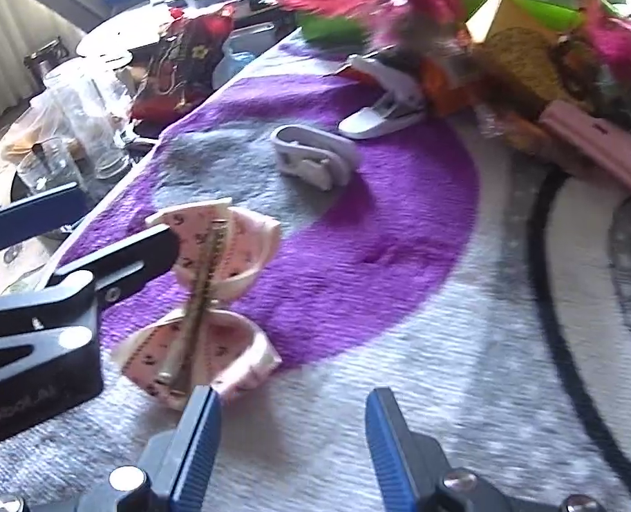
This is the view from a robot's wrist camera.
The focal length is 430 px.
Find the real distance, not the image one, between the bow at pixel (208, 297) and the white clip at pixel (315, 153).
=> 9.9cm
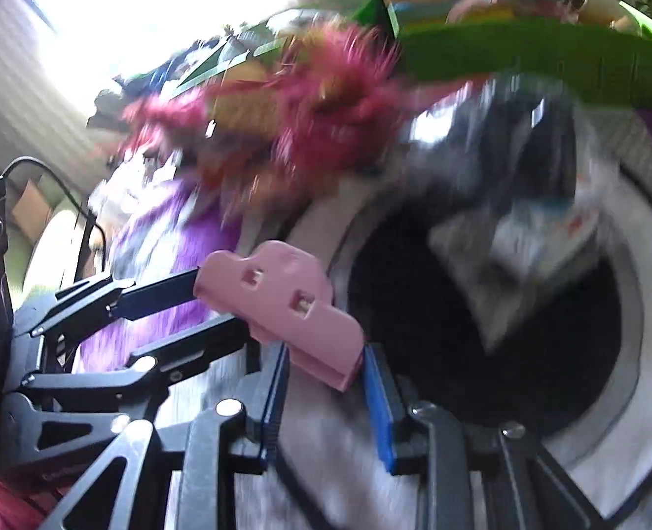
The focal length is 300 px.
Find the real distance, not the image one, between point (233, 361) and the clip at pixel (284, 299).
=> 6.7cm
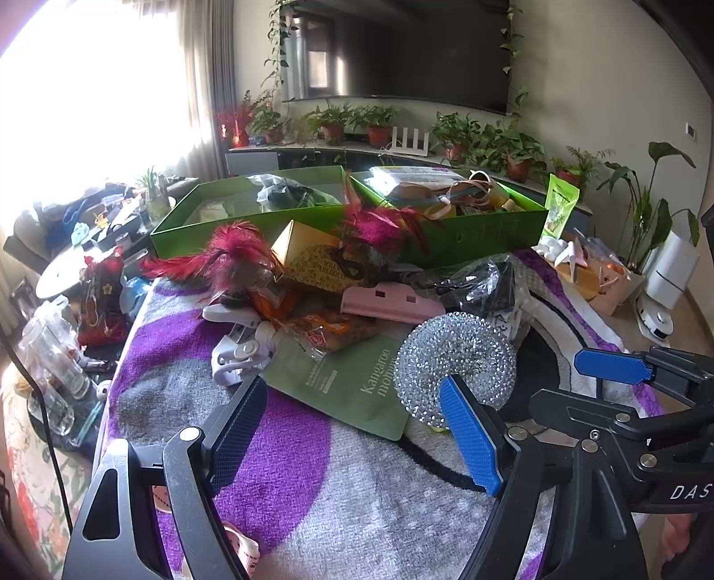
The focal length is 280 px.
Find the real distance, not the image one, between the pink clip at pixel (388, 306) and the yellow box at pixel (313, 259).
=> 8.0cm
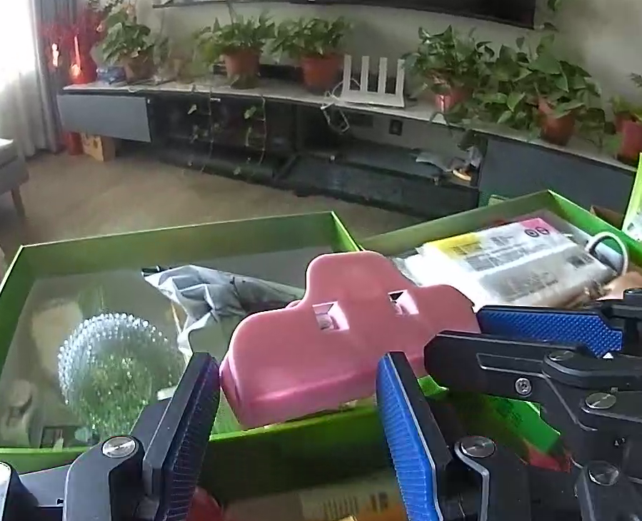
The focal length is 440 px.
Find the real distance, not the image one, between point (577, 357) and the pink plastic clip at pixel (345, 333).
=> 6.8cm
